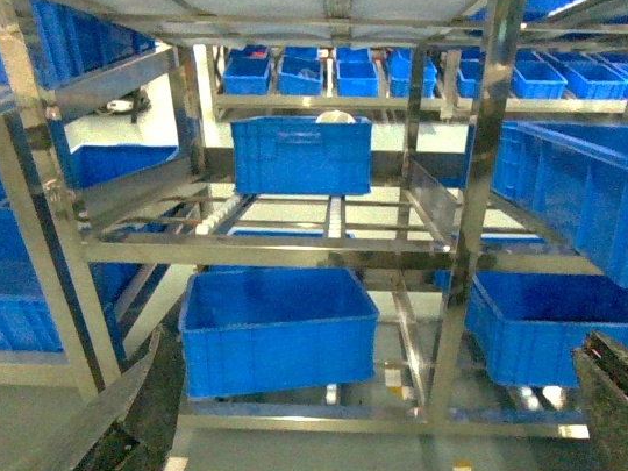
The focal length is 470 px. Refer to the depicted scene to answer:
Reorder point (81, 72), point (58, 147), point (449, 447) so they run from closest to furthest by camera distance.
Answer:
1. point (58, 147)
2. point (81, 72)
3. point (449, 447)

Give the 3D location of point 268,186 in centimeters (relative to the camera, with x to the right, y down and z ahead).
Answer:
(-10.5, -11.2, 108.5)

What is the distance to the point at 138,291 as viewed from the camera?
1.184 m

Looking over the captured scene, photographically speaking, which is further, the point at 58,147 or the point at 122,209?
the point at 122,209

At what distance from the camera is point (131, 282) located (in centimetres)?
120.8

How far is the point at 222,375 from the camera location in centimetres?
100.5

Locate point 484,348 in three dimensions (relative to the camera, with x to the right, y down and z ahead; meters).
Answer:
(0.430, 0.286, 1.147)

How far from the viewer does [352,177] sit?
1069 mm

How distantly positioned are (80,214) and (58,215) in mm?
32

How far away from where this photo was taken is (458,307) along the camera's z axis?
2.714ft

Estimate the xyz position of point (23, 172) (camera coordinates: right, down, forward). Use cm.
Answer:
(-46.1, -10.0, 76.9)

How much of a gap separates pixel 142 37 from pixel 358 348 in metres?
0.958

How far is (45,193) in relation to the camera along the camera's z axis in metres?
0.752

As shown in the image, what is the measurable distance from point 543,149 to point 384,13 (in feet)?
1.270

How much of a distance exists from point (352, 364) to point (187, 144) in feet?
2.761

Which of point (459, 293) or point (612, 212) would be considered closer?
point (612, 212)

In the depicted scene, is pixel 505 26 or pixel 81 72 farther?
pixel 81 72

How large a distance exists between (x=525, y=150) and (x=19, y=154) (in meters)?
0.935

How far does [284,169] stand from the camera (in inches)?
42.14

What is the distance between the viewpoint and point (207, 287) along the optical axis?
4.119 feet

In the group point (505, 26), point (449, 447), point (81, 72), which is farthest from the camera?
point (449, 447)

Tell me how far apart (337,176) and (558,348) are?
650 mm

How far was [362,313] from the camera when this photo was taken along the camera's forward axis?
115.0 centimetres
